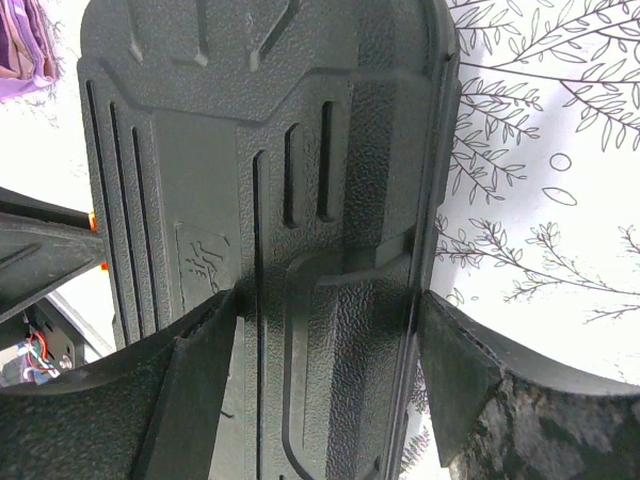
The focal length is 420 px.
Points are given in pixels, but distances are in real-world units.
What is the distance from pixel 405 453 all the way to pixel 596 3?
19.9 centimetres

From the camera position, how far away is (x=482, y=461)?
82 millimetres

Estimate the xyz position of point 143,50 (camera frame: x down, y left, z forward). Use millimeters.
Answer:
(-61, 57, 137)

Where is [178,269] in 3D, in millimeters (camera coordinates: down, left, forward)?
(11, 54, 161)

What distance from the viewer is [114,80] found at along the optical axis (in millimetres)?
149

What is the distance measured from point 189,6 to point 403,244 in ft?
0.302

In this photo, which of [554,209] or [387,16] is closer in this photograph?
[387,16]

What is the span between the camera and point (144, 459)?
0.074m

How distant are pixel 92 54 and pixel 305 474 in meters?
0.170

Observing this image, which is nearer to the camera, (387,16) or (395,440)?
(387,16)

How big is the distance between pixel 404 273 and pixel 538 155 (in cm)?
6.2

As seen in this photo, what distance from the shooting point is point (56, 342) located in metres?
0.413

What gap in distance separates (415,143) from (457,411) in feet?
0.219

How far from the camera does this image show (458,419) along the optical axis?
0.098 m

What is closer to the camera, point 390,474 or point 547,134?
point 547,134

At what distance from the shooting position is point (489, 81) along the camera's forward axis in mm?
139

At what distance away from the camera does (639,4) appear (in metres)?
0.113

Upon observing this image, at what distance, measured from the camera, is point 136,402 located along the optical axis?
0.233 ft

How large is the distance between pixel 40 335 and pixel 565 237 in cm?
48.1

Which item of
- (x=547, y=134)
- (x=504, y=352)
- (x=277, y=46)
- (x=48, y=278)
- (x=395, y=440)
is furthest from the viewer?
(x=48, y=278)

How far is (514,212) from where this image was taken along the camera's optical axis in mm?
146

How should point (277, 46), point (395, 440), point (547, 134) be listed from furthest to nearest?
point (395, 440)
point (547, 134)
point (277, 46)

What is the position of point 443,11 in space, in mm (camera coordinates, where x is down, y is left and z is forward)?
(-56, -30, 101)
